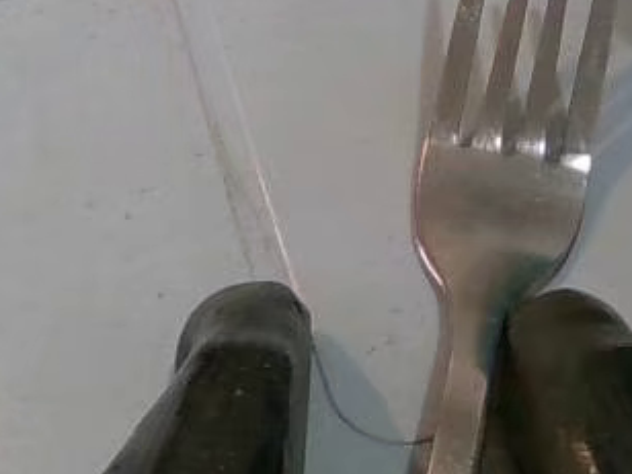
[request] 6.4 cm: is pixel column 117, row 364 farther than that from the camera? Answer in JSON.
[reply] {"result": true}
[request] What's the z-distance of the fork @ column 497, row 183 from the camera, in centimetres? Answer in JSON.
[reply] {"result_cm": 12}
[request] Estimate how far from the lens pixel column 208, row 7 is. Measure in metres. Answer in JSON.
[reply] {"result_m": 0.14}
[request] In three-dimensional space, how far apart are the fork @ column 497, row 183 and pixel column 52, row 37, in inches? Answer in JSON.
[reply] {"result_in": 3}
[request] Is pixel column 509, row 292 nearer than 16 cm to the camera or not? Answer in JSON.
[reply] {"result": true}
